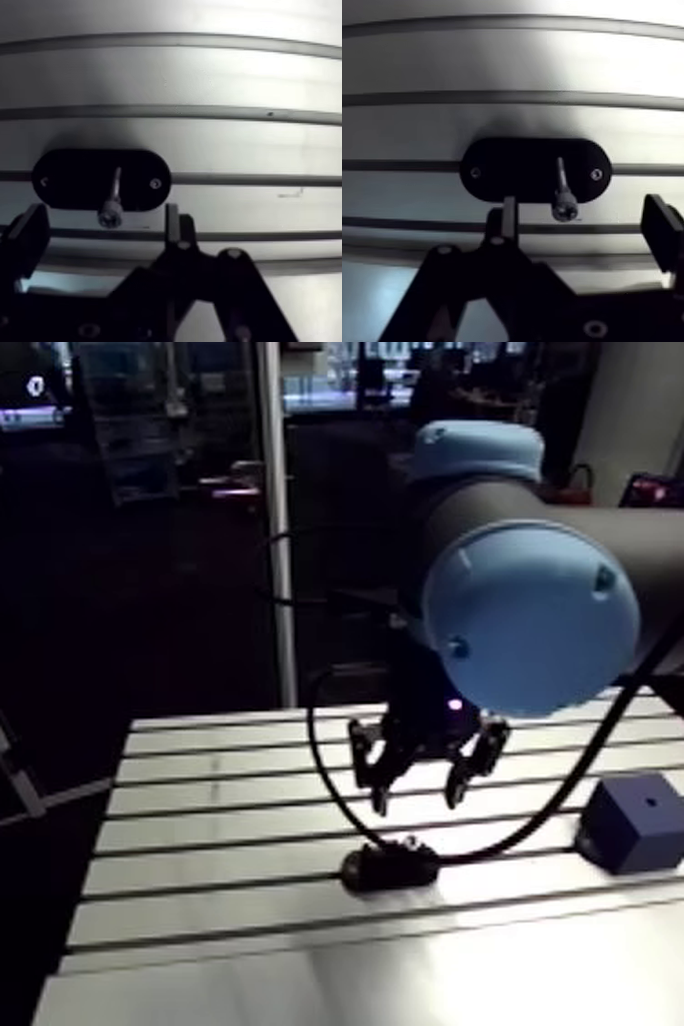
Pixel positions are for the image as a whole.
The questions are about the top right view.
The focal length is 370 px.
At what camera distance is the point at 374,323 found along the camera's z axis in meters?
0.311

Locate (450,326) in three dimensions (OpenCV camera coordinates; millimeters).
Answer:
(-20, 49, 108)

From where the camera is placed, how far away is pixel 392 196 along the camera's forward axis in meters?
0.269

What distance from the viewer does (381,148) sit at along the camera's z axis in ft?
0.835

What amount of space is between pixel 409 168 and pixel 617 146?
5.92 inches

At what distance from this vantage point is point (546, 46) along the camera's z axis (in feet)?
0.739

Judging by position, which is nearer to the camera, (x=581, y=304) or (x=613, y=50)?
(x=581, y=304)

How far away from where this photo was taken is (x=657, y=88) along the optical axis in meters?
0.232

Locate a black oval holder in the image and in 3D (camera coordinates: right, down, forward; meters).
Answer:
(506, 168), at (-0.004, -0.002, 0.244)

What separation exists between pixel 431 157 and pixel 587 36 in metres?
0.135

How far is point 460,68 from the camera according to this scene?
0.232 meters

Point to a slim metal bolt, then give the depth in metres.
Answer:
[562, 189], 0.220 metres

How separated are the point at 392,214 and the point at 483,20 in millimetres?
159

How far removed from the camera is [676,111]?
0.783 feet

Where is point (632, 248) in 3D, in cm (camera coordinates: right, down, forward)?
(9.7, 6.3, 28.2)

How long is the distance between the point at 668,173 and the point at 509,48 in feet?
0.483

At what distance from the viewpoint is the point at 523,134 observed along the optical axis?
0.249m

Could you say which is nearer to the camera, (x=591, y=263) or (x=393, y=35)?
(x=393, y=35)

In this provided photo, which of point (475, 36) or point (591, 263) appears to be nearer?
point (475, 36)
